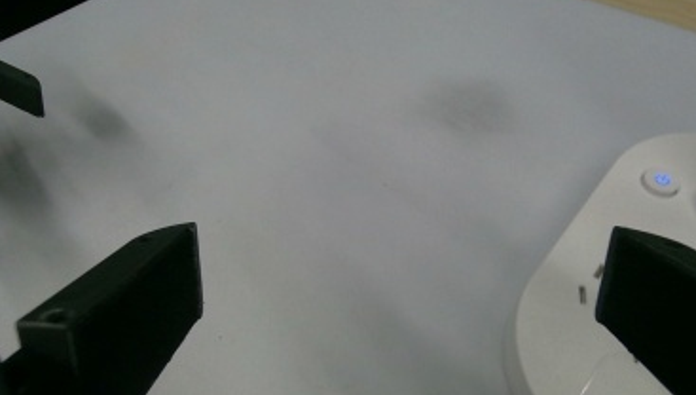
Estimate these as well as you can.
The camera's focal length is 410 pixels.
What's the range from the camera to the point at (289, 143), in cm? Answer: 28.7 cm, roughly.
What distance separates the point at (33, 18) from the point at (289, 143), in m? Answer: 0.388 m
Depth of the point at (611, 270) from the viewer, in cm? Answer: 8.6 cm or so.
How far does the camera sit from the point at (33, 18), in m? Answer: Maybe 0.462 m.
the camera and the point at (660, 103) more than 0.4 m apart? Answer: no
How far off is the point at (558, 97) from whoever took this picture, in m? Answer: Approximately 0.272 m.
